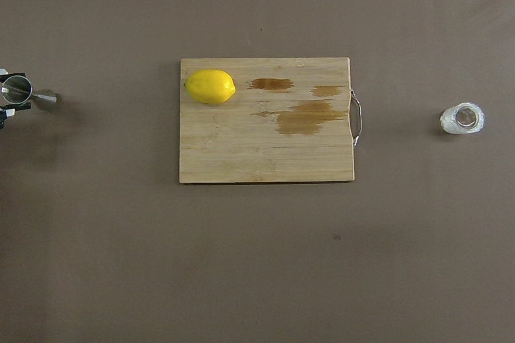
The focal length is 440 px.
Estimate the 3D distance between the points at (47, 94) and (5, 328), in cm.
43.7
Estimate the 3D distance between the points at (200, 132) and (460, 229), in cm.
53.5
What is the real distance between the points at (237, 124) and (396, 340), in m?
0.500
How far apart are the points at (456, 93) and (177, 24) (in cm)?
57.9
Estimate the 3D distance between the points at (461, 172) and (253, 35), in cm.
49.0
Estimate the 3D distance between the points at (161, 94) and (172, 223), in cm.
25.3
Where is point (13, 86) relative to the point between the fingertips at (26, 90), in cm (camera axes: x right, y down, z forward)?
-1.8, -0.6, -0.9
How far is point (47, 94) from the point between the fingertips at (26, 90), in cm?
11.8
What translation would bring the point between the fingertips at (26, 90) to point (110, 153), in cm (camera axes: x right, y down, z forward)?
11.0, 11.7, 9.9
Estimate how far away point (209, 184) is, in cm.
85.6
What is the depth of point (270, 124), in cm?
86.1
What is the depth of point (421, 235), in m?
0.852
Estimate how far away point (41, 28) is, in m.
0.894
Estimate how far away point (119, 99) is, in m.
0.883
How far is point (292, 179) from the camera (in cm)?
85.1
